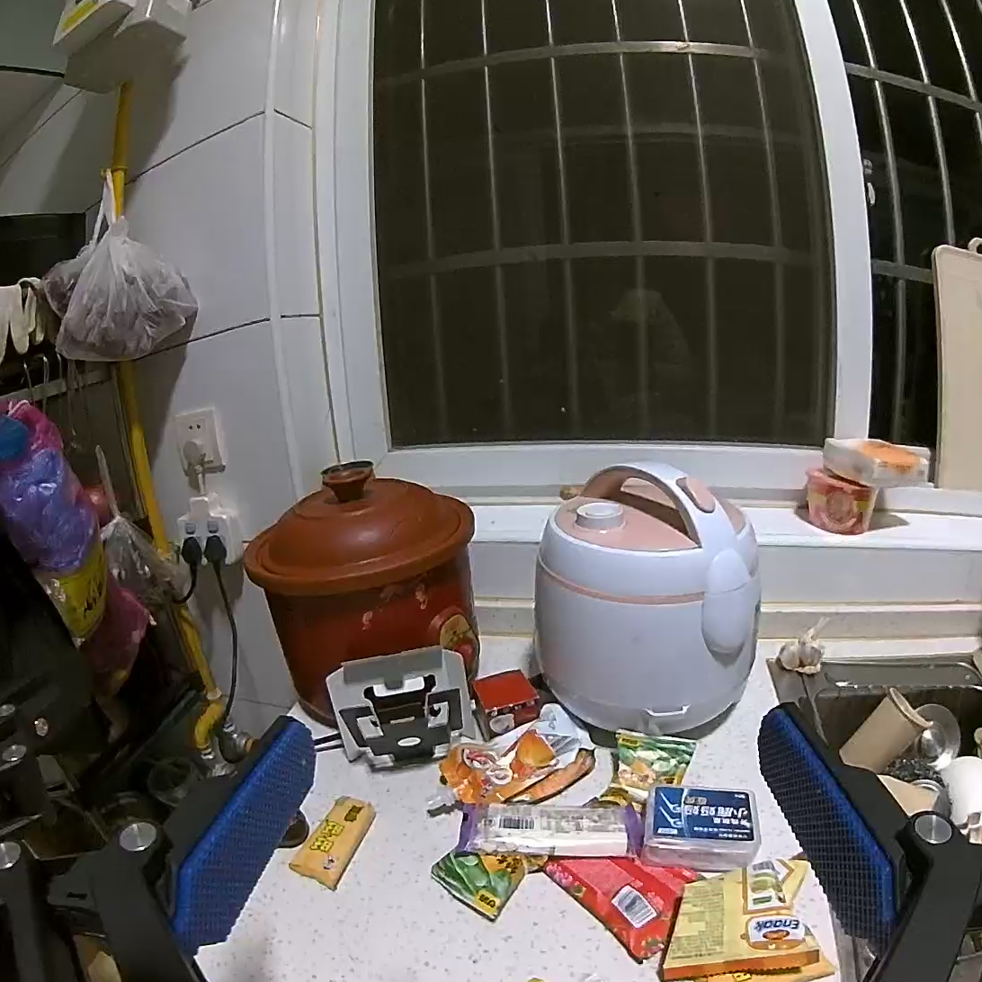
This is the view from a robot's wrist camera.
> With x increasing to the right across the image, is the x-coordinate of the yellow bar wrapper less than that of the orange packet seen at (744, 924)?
Yes
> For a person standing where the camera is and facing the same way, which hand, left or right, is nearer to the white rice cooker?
Right
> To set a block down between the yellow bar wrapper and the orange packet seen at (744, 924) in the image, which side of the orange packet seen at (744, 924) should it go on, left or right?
Left
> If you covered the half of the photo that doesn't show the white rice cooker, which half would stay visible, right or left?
Right
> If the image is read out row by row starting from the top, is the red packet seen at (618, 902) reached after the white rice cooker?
Yes
